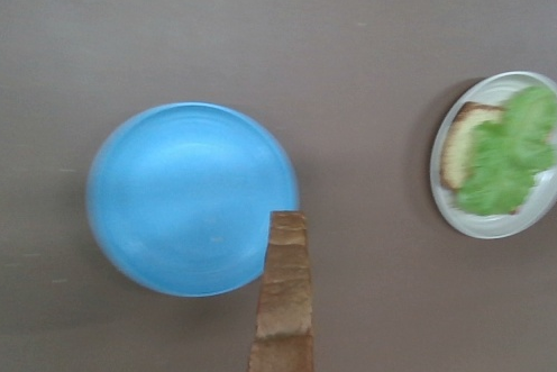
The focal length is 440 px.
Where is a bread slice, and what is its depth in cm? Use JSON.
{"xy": [473, 112], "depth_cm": 49.0}
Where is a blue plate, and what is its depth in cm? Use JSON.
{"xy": [188, 180], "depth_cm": 44.4}
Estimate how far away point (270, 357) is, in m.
0.126
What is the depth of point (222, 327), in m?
0.517
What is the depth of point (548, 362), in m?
0.691
